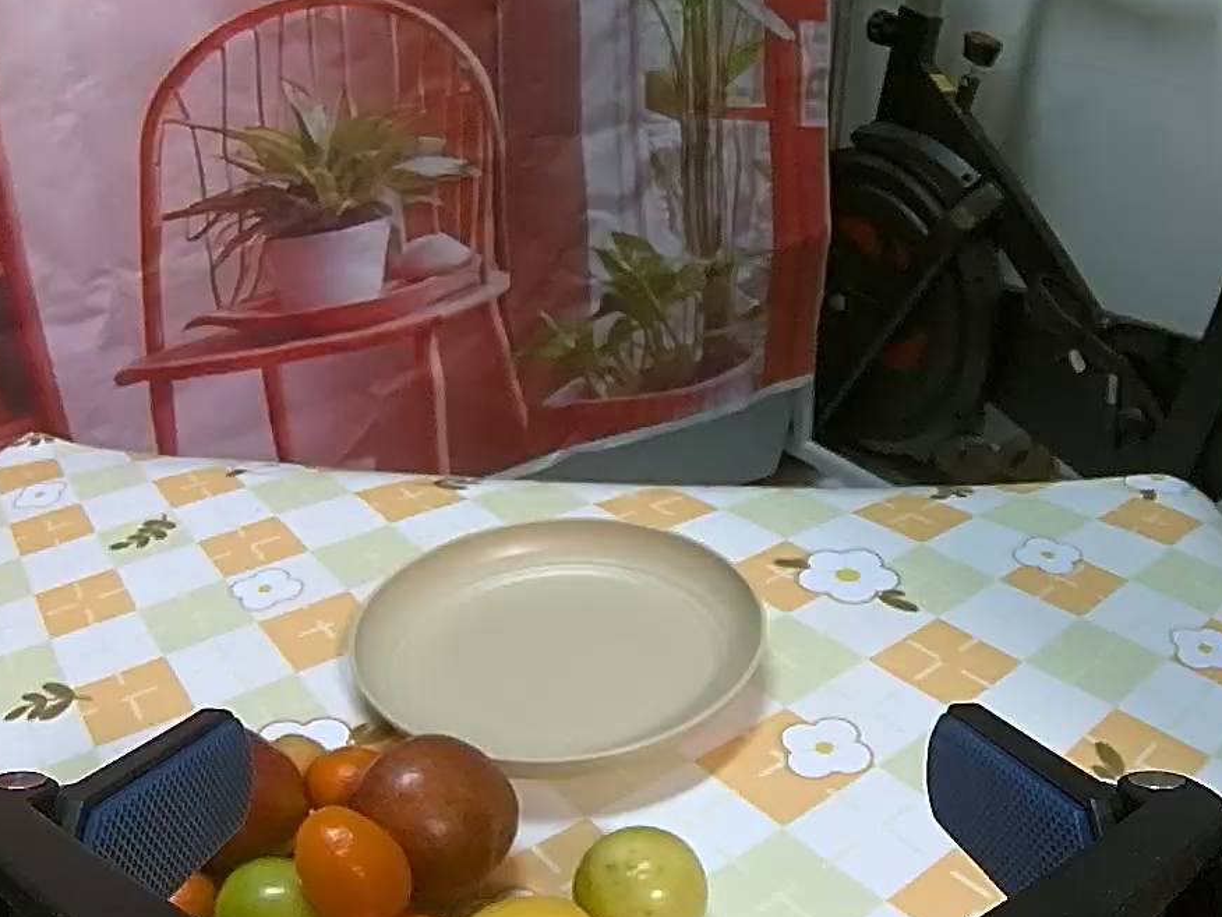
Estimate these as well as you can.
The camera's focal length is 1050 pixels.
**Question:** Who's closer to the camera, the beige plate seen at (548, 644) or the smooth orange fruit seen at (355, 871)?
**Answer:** The nearer one is the smooth orange fruit.

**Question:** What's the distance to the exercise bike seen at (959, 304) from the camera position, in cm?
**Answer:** It's roughly 138.5 cm from the lens.

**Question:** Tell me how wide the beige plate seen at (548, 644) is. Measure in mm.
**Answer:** About 198 mm, judging by the image.

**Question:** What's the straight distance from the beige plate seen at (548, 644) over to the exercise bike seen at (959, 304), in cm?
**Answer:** I'd say 107.2 cm.

